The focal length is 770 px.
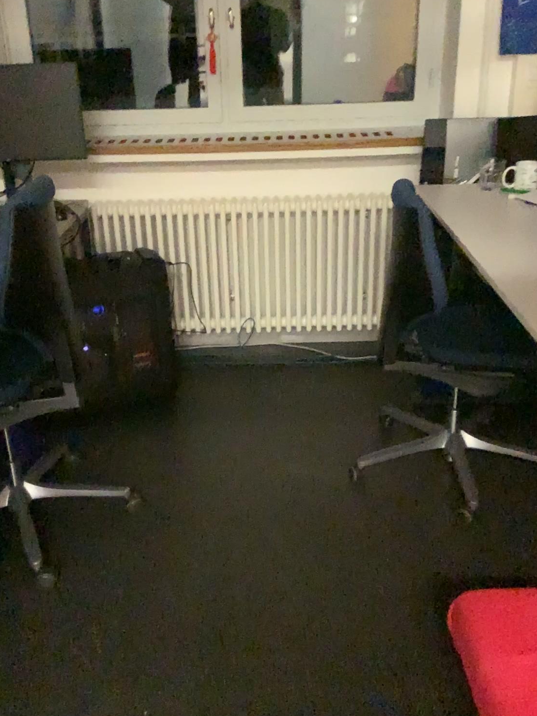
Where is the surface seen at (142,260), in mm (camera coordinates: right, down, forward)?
(-485, -372, 2949)

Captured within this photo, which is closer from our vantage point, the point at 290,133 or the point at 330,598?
the point at 330,598

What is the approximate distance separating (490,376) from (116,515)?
1.24m

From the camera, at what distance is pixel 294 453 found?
9.01ft

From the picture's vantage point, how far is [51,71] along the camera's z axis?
2.74m

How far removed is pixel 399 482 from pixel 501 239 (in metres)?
0.88

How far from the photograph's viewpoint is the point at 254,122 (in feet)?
10.5

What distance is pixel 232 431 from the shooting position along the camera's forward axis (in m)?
2.89

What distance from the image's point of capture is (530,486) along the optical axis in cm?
250

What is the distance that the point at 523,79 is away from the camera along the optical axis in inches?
112

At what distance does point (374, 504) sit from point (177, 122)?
5.78ft

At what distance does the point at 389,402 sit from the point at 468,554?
3.16ft

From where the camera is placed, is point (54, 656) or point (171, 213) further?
point (171, 213)

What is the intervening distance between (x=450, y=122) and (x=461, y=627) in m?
2.01

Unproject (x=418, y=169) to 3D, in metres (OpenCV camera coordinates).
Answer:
(0.55, -0.70, 2.88)

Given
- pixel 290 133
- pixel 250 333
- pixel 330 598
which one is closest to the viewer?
pixel 330 598

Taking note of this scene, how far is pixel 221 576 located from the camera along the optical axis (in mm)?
2154

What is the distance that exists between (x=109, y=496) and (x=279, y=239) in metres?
1.46

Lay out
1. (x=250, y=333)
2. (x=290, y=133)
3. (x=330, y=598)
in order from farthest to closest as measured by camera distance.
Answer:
(x=250, y=333)
(x=290, y=133)
(x=330, y=598)

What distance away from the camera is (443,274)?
2.58m

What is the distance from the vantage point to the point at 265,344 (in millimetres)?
3479

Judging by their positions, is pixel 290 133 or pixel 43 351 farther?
pixel 290 133

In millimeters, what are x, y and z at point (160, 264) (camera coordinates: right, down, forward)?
(-425, -367, 3018)
